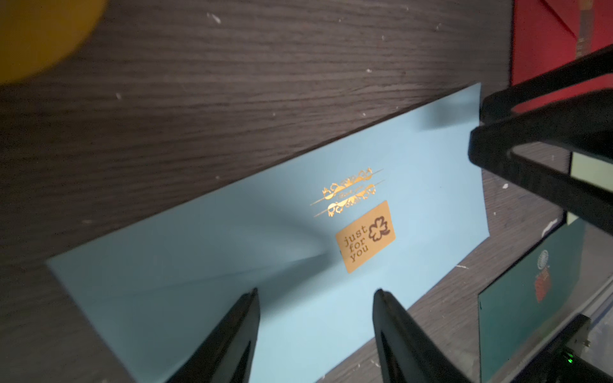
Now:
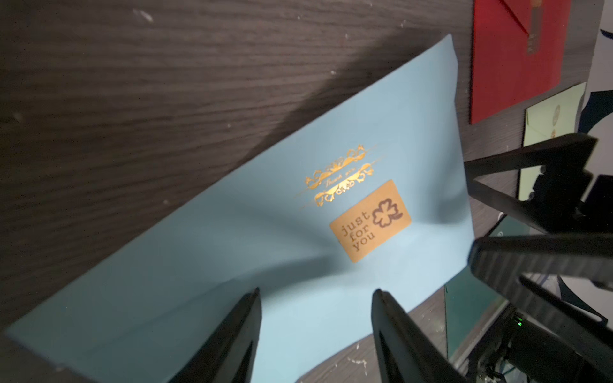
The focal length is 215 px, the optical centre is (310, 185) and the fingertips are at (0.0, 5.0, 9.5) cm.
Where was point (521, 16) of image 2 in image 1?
[568, 20]
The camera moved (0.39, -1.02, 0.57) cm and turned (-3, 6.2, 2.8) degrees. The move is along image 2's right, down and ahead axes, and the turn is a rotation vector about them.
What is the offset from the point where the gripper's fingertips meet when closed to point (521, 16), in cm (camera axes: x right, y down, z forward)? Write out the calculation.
Match in image 1: (568, 20)
Lens distortion: small
With the camera's turn undone = (568, 20) rotated by (3, -6.2, -2.8) degrees = (519, 10)
Parallax in y = 10 - 16 = -6 px, too small to triangulate
Estimated depth ≈ 17.4 cm
Right of the camera ≈ 17.2 cm
Down from the camera ≈ -12.9 cm
From the fingertips = (right, down, depth) - fingertips = (17.2, -12.9, 17.4) - (0.0, 5.0, 9.5) = (17.2, -17.9, 7.9) cm
If I closed now, would that point be between the fingertips? no
